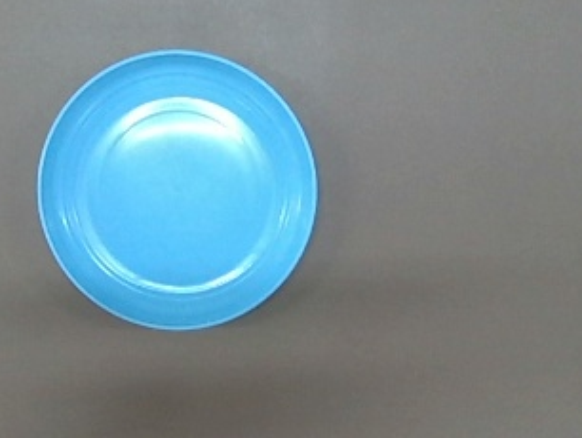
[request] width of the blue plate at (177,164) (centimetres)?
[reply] roughly 19.6 cm
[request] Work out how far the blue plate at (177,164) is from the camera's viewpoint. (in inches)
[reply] roughly 21.0 in
